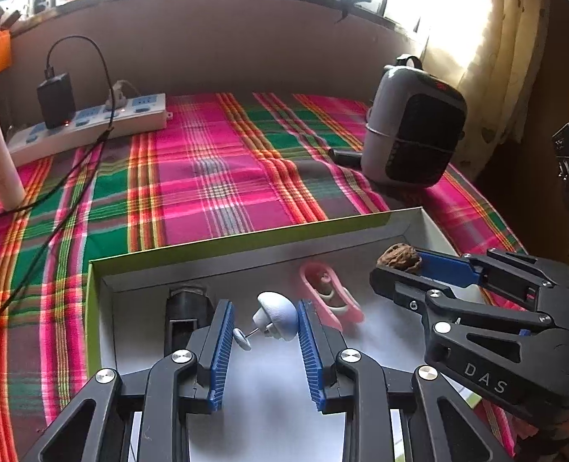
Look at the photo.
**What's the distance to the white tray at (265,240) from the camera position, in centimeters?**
15.3

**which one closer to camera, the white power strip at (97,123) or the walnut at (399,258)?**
walnut

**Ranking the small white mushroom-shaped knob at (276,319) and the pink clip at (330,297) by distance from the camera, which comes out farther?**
pink clip

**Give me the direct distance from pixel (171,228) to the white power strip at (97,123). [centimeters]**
19.9

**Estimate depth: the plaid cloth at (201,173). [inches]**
8.8

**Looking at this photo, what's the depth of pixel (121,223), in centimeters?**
17.2

